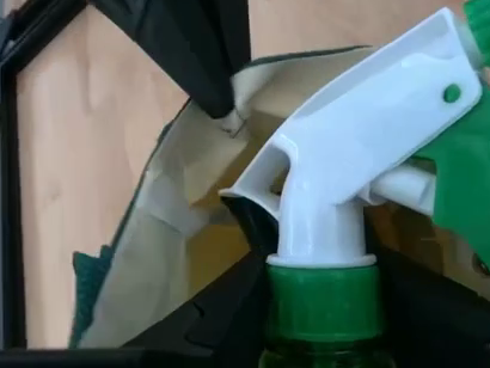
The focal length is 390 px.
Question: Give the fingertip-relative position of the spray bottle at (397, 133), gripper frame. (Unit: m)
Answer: right: 0.016 metres, up: 0.039 metres, back: 0.012 metres

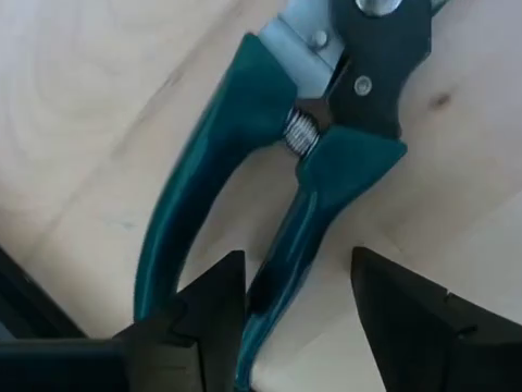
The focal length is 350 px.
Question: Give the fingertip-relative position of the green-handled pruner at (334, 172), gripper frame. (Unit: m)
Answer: right: 0.008 metres, up: 0.031 metres, back: 0.010 metres

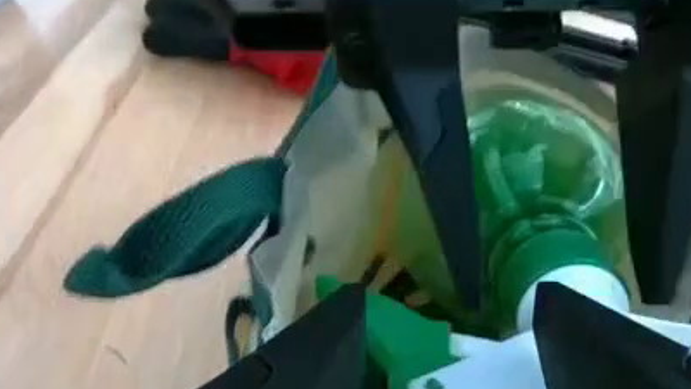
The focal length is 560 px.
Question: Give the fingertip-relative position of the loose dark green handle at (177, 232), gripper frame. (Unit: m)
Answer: left: 0.066 metres, up: 0.002 metres, forward: 0.033 metres

